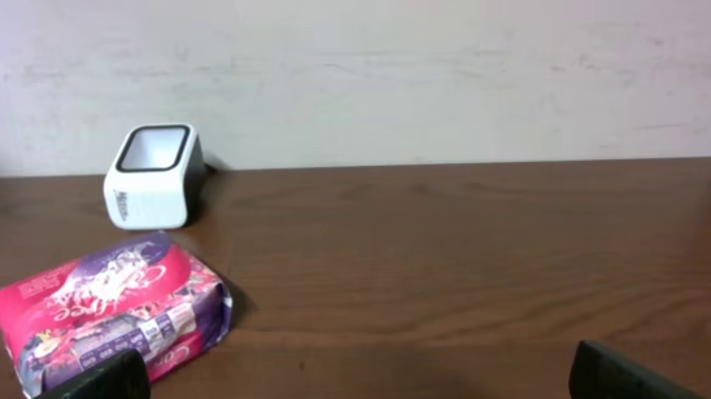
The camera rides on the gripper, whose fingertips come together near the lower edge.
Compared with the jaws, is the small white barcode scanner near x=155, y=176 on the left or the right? Left.
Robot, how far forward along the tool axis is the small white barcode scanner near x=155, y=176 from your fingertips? 0.354 meters.
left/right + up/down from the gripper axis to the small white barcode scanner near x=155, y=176 Left 0.211 meters and down 0.060 meters.
